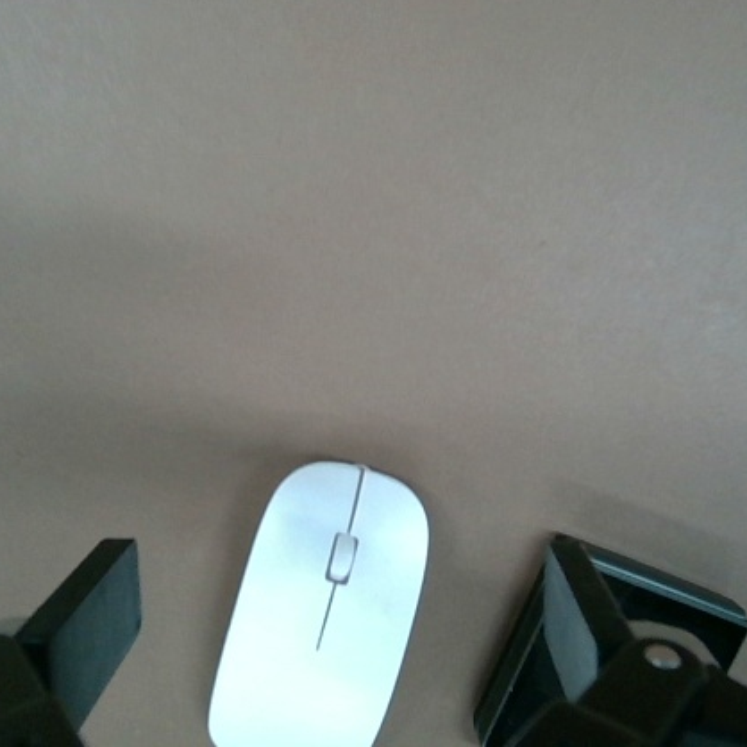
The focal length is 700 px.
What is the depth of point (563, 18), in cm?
22.6
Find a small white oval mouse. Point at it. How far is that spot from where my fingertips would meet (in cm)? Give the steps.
Where the fingertips would meet: pixel (342, 587), depth ≈ 16.4 cm
Small white oval mouse: pixel (322, 601), depth ≈ 21.3 cm
Ahead = object depth - fingertip depth = 21.3 - 16.4 = 4.9 cm
Right of the fingertips ≈ -0.9 cm
Down from the fingertips ≈ 2.3 cm
Total distance = √(ahead² + right² + down²) = √(4.9² + (-0.9)² + 2.3²) = 5.5 cm
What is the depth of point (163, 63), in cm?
22.0
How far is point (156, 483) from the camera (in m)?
0.231
